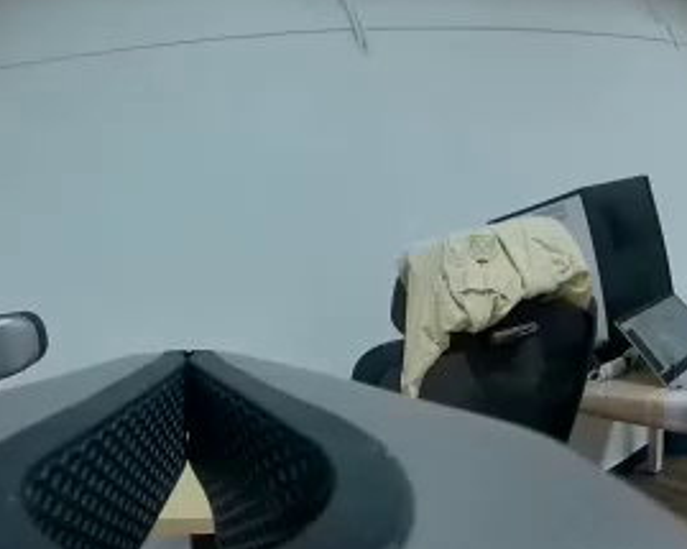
[request] What's the depth of the garment seen at 489,277 in this frame? Use m.
[reply] 0.62
[request] What's the depth of the spot at pixel 491,136 in this frame? Use m.
[reply] 1.62
[request] What's the depth of the spot at pixel 453,205 in this frame? Use m.
[reply] 1.53
[request] What's the depth of the spot at pixel 39,103 in this frame? Use m.
[reply] 1.03
